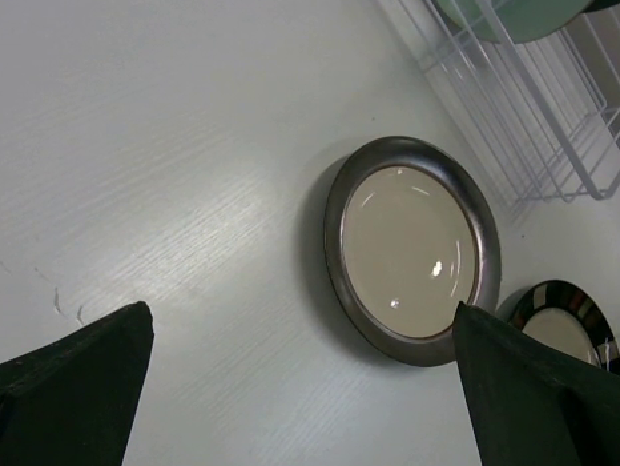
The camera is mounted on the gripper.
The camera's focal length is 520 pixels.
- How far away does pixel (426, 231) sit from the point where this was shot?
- About 527 mm.
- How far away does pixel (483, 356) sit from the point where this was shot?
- About 120 mm.
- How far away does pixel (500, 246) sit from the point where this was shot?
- About 554 mm.
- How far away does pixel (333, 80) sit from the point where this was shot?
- About 519 mm.
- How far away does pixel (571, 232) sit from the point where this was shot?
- About 671 mm.
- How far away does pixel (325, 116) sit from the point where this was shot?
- About 505 mm.
